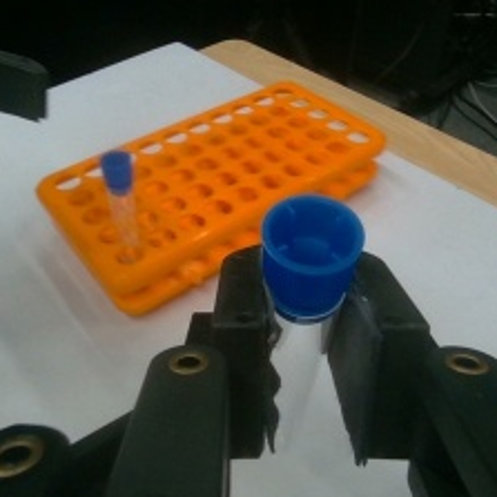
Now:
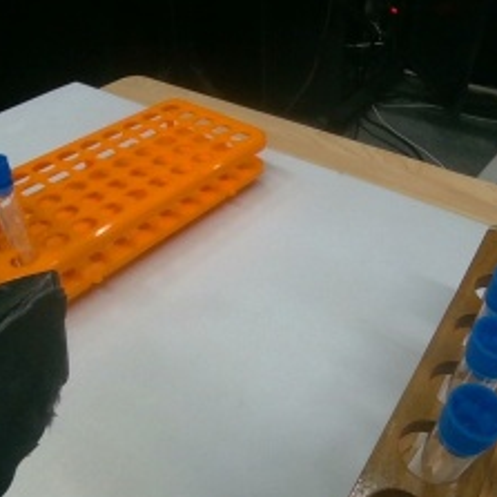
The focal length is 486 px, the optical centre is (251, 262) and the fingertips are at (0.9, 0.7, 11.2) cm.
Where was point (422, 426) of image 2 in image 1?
out of view
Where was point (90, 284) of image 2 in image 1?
[189, 284]
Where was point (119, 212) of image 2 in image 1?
[229, 213]
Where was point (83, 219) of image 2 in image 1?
[191, 215]
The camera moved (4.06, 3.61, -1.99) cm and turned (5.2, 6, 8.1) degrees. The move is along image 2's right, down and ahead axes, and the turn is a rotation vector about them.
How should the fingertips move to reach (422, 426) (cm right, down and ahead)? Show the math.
In image 1: out of view, so can't triangulate
Estimated depth ≈ 17.4 cm
Right of the camera = (x − centre x) × depth / focal length = (422 − 251) × 17.4 / 486 = 6.1 cm
Down from the camera = (y − centre y) × depth / focal length = (426 − 262) × 17.4 / 486 = 5.9 cm
From the fingertips = (right, down, depth) − fingertips = (6.1, 5.9, 17.4) − (0.9, 0.7, 11.2) = (5.2, 5.2, 6.2) cm
Between the fingers? no
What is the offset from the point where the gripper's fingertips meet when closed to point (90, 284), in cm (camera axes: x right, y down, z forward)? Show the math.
In image 1: (189, 284)
Lens distortion: small
Corrected for the turn = (189, 284) rotated by (-5.2, -6, -8.1) degrees = (143, 342)
Parallax in y = 342 − 284 = 58 px
Pixels from centre = 342 − 262 = 80 px
Depth = (focal length × move down − pixels from centre × move ahead) / parallax = (486 × 3.61 − 80 × (-1.99)) / 58 = (1754.46 − (-159.2)) / 58 = 1913.66 / 58 = 33.0 cm
Right of the camera = (x − centre x) × depth / focal length = (90 − 251) × 33.0 / 486 = -10.9 cm
Down from the camera = (y − centre y) × depth / focal length = (284 − 262) × 33.0 / 486 = 1.5 cm
From the fingertips = (right, down, depth) − fingertips = (-10.9, 1.5, 33.0) − (0.9, 0.7, 11.2) = (-11.8, 0.8, 21.8) cm
Between the fingers? no
